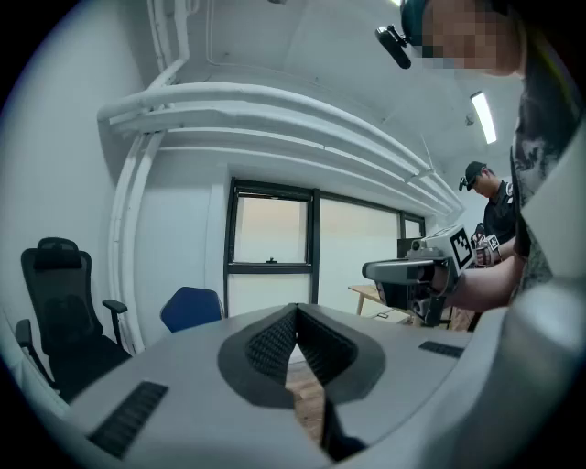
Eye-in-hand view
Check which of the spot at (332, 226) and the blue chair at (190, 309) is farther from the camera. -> the spot at (332, 226)
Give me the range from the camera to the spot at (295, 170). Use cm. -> 120.3 centimetres
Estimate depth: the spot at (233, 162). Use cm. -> 105.1 centimetres
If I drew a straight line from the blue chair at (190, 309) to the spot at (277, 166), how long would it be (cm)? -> 128.1 centimetres
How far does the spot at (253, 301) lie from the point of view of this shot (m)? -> 1.294 metres
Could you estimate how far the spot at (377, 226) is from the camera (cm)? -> 183.5 centimetres
